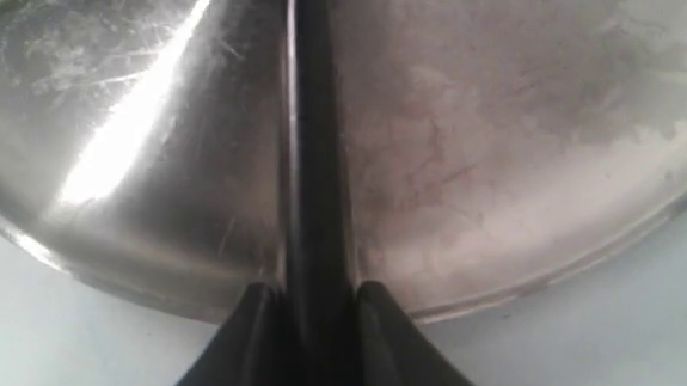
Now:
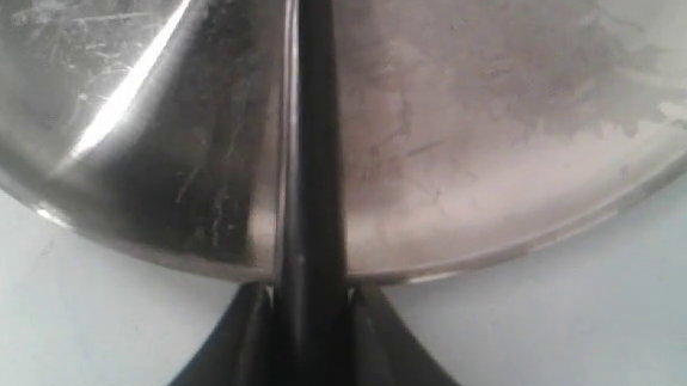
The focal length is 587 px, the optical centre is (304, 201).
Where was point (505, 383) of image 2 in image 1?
[507, 379]
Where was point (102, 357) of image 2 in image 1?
[103, 359]
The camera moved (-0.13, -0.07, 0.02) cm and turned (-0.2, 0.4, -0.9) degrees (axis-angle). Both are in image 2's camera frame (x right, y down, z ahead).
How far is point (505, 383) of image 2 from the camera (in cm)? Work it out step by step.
Same point in image 1: (507, 379)
Lens distortion: small
With the camera's turn undone = (507, 379) rotated by (0.2, -0.4, 0.9) degrees = (499, 379)
Disparity in x = 499 - 505 = -6 px, too small to triangulate
Depth by eye ≈ 13.6 cm
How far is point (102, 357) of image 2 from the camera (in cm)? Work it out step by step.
Same point in image 1: (103, 359)
Lens distortion: small
With the camera's turn undone = (103, 359) rotated by (0.2, -0.4, 0.9) degrees = (96, 354)
Disparity in x = 96 - 102 = -6 px, too small to triangulate
Depth by eye ≈ 14.5 cm
